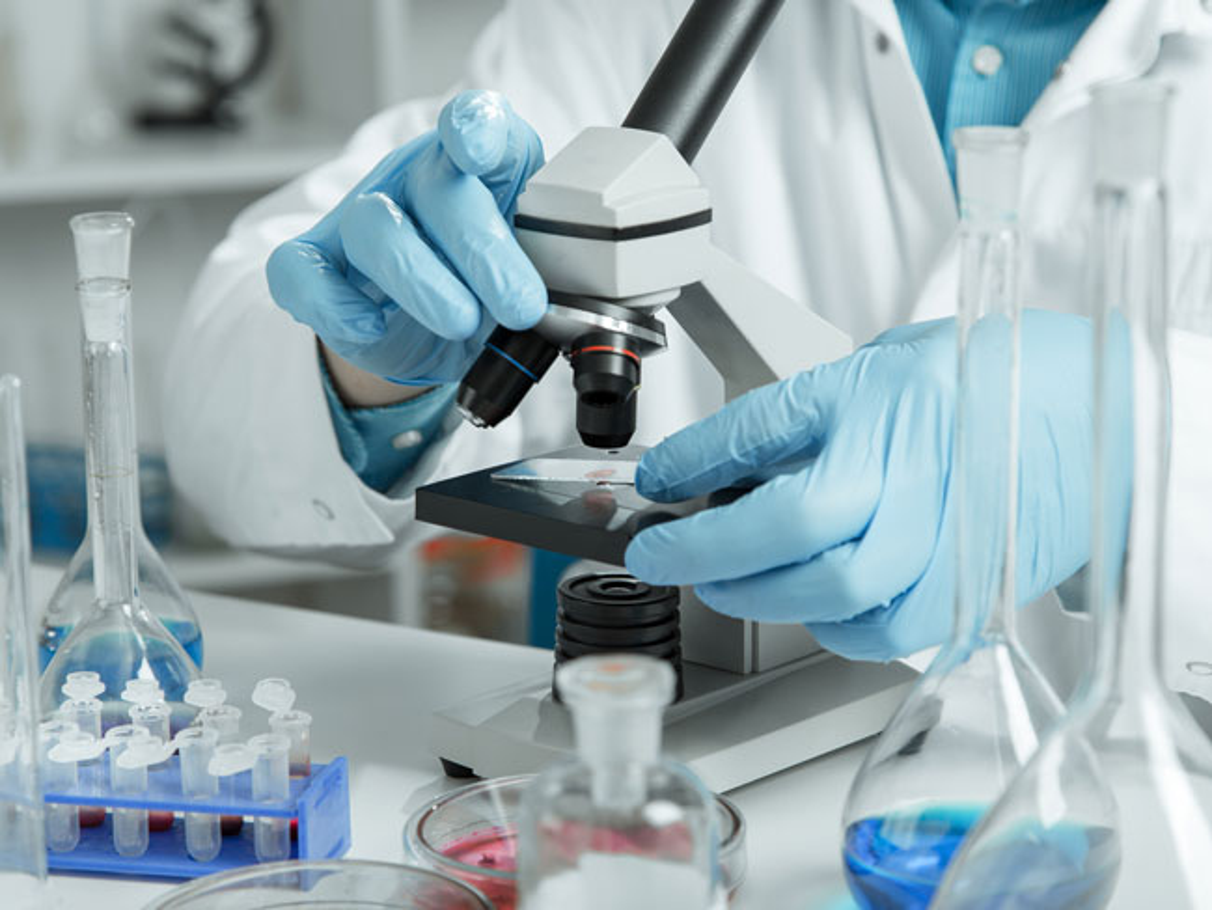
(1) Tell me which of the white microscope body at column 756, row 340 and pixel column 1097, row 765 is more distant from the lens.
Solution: the white microscope body at column 756, row 340
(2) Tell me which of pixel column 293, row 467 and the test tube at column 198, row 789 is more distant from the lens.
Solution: pixel column 293, row 467
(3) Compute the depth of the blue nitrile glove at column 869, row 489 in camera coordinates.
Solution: 78.1 cm
